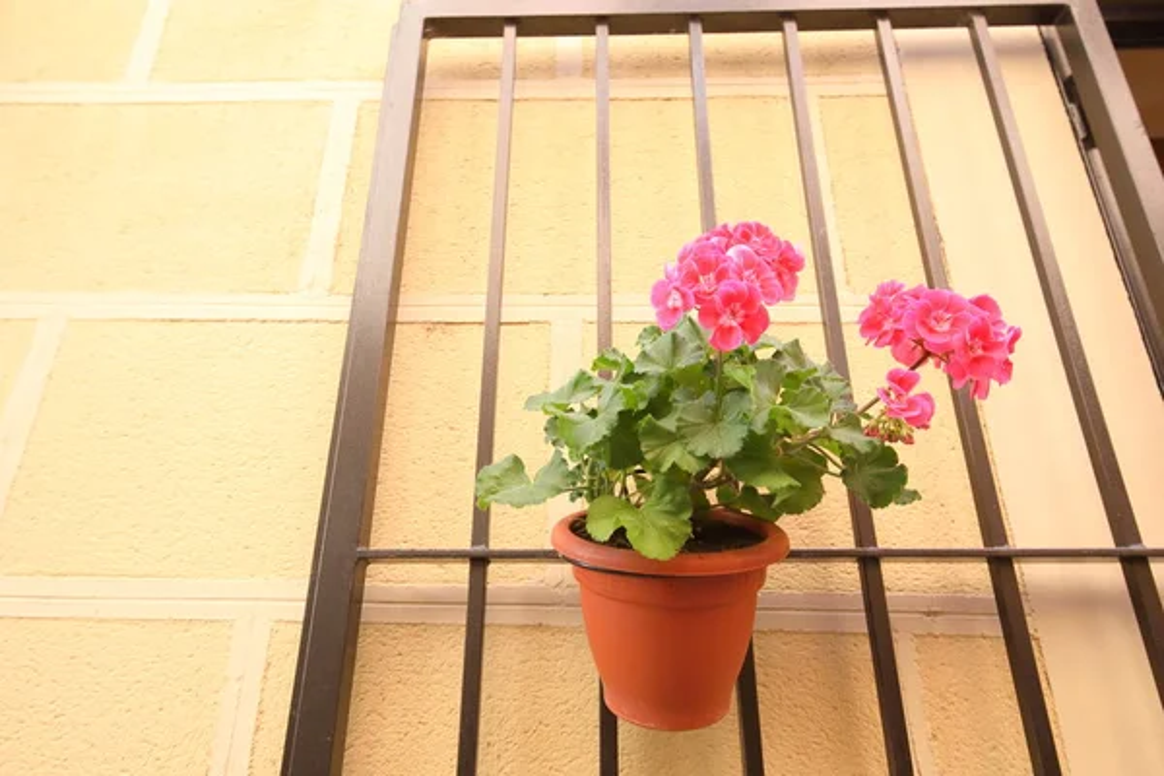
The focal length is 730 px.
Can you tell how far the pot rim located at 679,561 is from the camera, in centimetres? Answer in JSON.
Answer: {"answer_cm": 58.1}
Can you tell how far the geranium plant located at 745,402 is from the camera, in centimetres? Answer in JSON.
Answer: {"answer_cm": 58.8}
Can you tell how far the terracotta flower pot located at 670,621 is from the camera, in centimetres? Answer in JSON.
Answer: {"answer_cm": 60.7}
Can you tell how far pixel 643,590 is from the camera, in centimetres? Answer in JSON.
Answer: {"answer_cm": 60.1}
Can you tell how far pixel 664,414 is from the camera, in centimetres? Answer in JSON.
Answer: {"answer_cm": 60.6}
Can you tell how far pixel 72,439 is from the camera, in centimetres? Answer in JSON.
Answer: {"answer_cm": 86.7}
